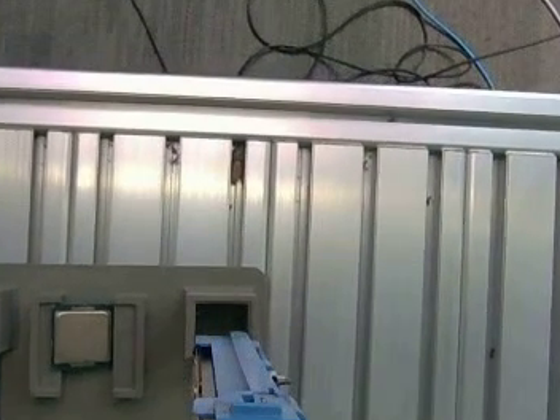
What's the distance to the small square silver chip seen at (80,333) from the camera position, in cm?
It's roughly 34.6 centimetres from the lens.

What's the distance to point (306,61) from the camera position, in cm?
It's roughly 127.3 centimetres from the lens.

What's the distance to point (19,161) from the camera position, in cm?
It's roughly 36.7 centimetres from the lens.

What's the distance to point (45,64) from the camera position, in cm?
It's roughly 120.3 centimetres from the lens.

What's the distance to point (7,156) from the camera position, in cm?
It's roughly 36.6 centimetres from the lens.

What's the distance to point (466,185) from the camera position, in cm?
It's roughly 40.4 centimetres from the lens.

